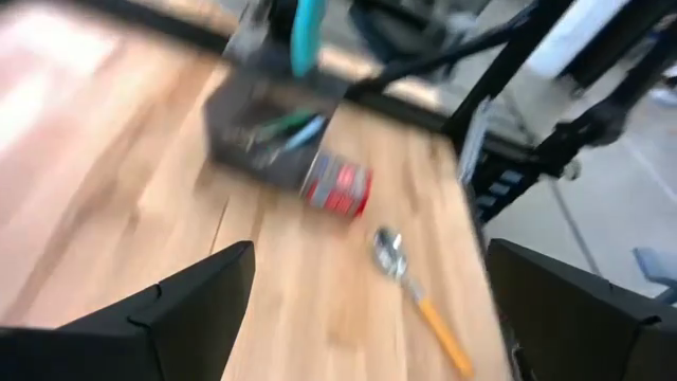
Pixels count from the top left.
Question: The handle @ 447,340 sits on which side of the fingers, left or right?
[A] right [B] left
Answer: [A]

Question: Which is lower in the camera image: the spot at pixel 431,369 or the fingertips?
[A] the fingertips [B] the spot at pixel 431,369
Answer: [B]

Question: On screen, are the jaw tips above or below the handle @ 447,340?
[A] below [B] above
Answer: [B]

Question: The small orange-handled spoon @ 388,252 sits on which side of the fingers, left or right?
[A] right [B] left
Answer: [A]

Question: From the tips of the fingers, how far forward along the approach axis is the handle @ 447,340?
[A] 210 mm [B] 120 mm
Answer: [A]

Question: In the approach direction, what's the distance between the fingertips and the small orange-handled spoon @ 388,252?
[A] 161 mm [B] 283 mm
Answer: [B]

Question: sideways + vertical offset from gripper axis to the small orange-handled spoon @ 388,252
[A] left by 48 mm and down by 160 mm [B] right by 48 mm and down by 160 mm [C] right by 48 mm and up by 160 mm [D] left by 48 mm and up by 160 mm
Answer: [B]

